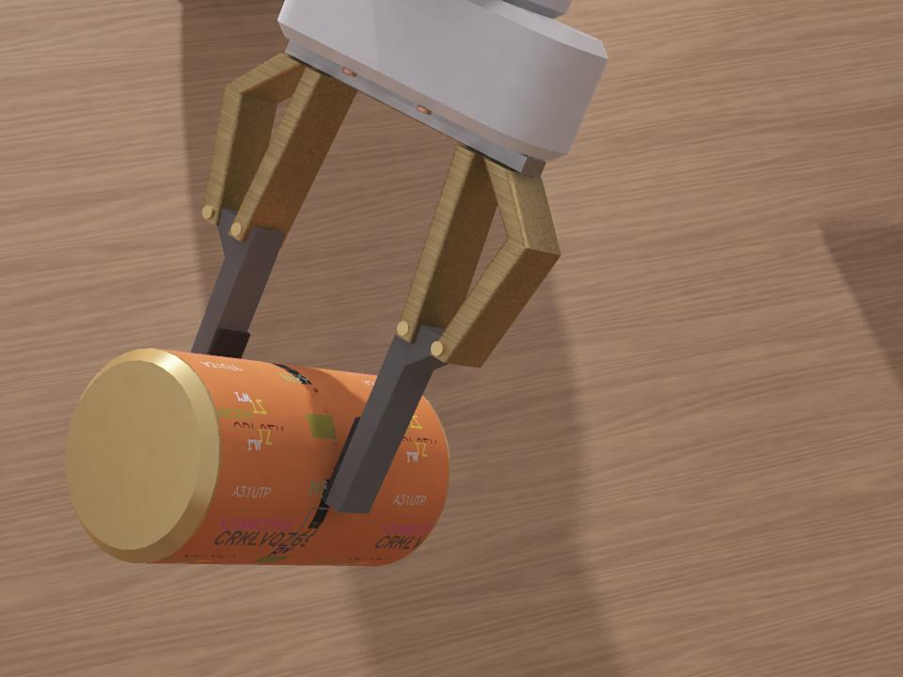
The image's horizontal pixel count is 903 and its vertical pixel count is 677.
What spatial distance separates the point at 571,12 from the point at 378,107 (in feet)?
0.419

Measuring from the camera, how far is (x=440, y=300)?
2.225ft

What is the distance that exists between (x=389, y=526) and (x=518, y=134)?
149 millimetres

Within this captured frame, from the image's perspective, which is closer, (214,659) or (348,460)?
(348,460)

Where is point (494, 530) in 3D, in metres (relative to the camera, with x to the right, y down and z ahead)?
(0.020, 0.091, 1.041)

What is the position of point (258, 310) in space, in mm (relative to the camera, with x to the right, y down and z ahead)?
(-93, -13, 1053)

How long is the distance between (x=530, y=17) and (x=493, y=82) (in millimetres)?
22

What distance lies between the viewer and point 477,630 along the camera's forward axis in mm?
1019

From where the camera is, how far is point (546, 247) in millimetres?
660

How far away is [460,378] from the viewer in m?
1.068

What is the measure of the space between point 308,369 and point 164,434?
7.4cm

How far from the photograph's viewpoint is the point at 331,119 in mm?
721

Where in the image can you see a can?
(241, 464)

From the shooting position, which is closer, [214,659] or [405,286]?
[214,659]

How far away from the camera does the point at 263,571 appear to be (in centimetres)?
100.3

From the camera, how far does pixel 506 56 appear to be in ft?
2.138

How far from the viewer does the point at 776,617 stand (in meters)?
1.063
